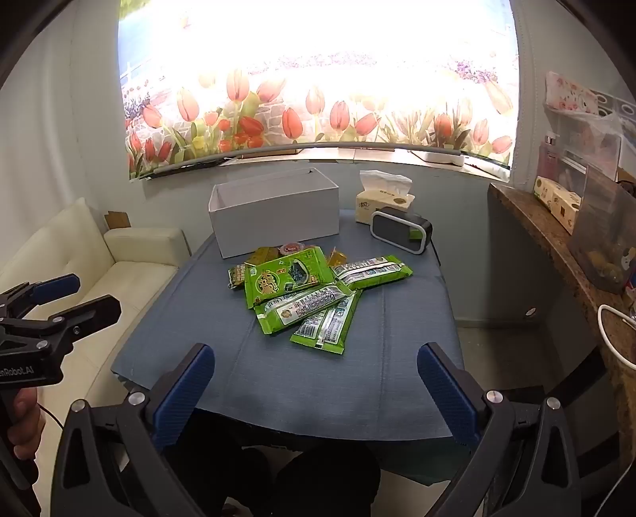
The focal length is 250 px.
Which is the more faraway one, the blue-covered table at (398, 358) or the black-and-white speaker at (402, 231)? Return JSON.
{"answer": "black-and-white speaker"}

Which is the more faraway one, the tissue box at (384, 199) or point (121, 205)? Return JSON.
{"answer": "point (121, 205)"}

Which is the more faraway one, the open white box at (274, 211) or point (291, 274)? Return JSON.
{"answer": "open white box at (274, 211)"}

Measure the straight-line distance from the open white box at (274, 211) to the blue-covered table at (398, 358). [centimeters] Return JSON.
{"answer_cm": 37.7}

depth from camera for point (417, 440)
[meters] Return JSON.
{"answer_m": 0.229}

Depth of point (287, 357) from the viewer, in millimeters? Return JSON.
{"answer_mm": 337}

